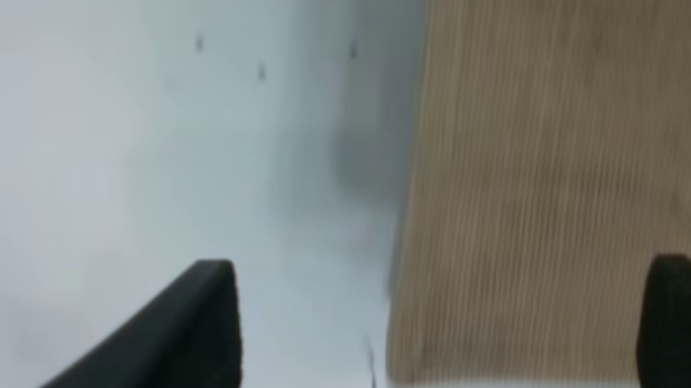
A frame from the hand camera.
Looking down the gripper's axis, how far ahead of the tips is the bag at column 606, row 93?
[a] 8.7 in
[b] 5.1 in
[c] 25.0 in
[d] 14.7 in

b

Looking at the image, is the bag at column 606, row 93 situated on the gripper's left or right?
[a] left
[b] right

b

